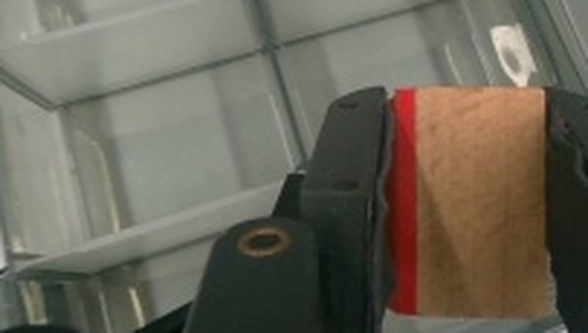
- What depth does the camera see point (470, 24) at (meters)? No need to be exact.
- About 0.19 meters.
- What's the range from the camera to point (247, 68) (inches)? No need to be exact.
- About 7 inches.
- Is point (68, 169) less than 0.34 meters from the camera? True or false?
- True.
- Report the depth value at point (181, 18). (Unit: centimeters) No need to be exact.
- About 16 centimeters.
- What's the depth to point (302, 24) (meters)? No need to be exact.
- About 0.18 meters.
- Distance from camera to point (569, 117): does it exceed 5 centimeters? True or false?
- True.
